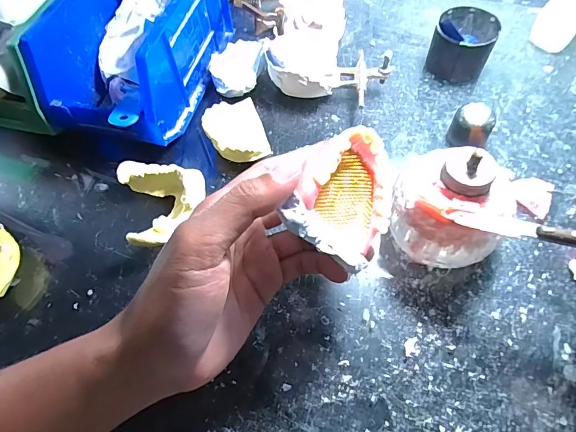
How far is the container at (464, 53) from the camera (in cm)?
34.3
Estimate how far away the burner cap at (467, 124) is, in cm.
30.5
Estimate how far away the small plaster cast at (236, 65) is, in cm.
34.9
